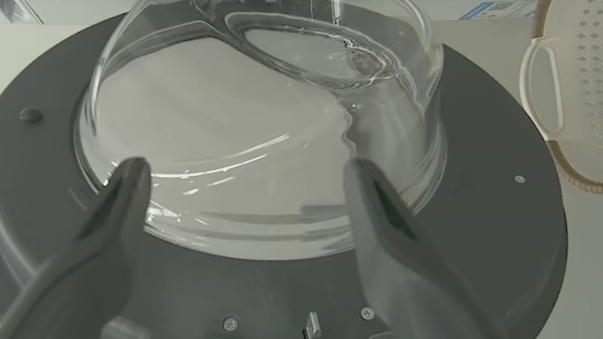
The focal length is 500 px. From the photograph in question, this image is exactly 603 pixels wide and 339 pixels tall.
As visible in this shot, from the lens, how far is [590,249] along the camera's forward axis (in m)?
0.729

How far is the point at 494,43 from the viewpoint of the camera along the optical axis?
901 mm

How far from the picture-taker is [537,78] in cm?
57.9

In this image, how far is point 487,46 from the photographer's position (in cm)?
92.0
